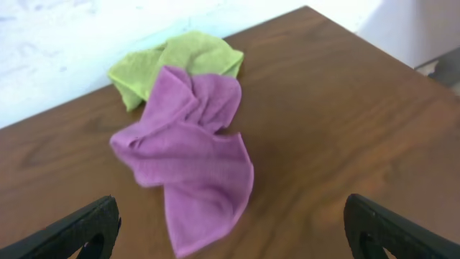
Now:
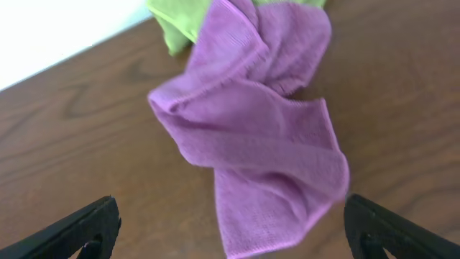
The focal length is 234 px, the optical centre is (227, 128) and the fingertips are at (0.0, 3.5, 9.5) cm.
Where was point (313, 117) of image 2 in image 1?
[233, 146]
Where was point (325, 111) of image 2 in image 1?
[241, 141]
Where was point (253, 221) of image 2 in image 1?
[194, 222]
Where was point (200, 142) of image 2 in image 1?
[153, 165]
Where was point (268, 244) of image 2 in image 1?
[206, 236]
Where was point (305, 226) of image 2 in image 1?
[232, 219]
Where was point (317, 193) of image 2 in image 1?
[237, 192]
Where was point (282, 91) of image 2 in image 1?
[211, 130]
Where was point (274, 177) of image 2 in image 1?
[208, 187]
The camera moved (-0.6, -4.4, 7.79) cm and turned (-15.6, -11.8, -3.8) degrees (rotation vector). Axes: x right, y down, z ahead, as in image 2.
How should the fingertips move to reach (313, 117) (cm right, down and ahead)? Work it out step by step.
Match in image 1: (233, 146)
Lens distortion: small
With the camera's turn undone = (233, 146) rotated by (15.6, 11.8, 3.8) degrees = (284, 83)
Shift in y = 83 - 117 = -34 px
Pixels from centre = 83 - 128 = -45 px
Depth = (focal length * move down - pixels from centre * move ahead) / shift = (234 * (-4.4) - (-45) * 7.79) / (-34) = (-1029.6 - (-350.55)) / (-34) = -679.05 / (-34) = 20.0 cm
Right of the camera = (x - centre x) * depth / focal length = (313 - 227) * 20.0 / 234 = 7.4 cm
Down from the camera = (y - centre y) * depth / focal length = (117 - 128) * 20.0 / 234 = -0.9 cm
Offset = (right, down, depth) - fingertips = (7.4, -0.9, 20.0) - (0.0, 3.5, 9.5) = (7.4, -4.4, 10.5) cm
Between the fingers? no
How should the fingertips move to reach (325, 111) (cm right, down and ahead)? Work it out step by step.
Match in image 1: (241, 141)
Lens distortion: small
With the camera's turn undone = (241, 141) rotated by (15.6, 11.8, 3.8) degrees = (293, 78)
Shift in y = 78 - 111 = -33 px
Pixels from centre = 78 - 128 = -50 px
Depth = (focal length * move down - pixels from centre * move ahead) / shift = (234 * (-4.4) - (-50) * 7.79) / (-33) = (-1029.6 - (-389.5)) / (-33) = -640.1 / (-33) = 19.4 cm
Right of the camera = (x - centre x) * depth / focal length = (325 - 227) * 19.4 / 234 = 8.1 cm
Down from the camera = (y - centre y) * depth / focal length = (111 - 128) * 19.4 / 234 = -1.4 cm
Offset = (right, down, depth) - fingertips = (8.1, -1.4, 19.4) - (0.0, 3.5, 9.5) = (8.1, -4.9, 9.9) cm
Between the fingers? no
